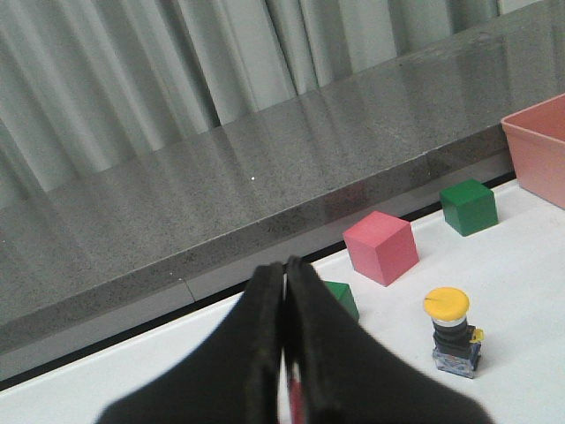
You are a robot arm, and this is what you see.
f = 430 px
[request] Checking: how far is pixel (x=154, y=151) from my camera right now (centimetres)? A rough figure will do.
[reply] Approx. 110 cm
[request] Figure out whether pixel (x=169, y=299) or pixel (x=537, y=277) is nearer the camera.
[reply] Pixel (x=537, y=277)
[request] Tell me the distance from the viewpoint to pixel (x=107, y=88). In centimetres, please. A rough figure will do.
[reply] Approx. 105 cm
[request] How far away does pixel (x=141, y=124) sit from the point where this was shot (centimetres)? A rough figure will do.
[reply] Approx. 107 cm
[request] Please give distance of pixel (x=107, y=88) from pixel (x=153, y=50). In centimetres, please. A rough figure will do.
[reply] Approx. 14 cm
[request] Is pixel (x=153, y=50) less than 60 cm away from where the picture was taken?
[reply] Nope
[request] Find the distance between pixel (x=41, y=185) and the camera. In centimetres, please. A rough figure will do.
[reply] Approx. 107 cm
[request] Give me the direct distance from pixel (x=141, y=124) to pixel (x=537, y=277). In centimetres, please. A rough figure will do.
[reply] Approx. 90 cm
